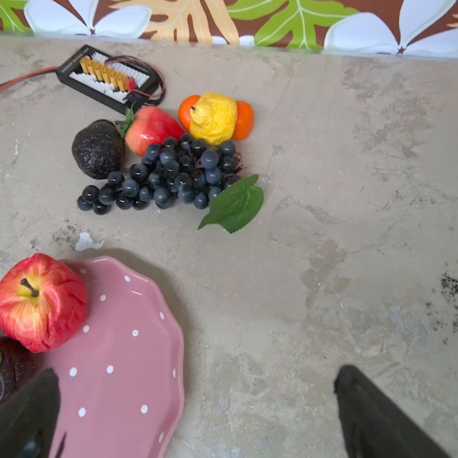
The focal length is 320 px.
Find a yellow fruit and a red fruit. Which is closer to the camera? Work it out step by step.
Yellow fruit: pixel (213, 115), depth ≈ 33.9 cm
Red fruit: pixel (39, 297), depth ≈ 24.8 cm
Comparison: 24.8 < 33.9
Closer to the camera: red fruit
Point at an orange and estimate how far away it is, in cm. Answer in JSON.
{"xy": [245, 111], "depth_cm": 38.0}
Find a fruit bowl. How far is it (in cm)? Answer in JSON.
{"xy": [118, 365], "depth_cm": 28.4}
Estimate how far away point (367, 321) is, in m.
0.300
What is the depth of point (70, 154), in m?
0.413
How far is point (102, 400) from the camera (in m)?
0.272
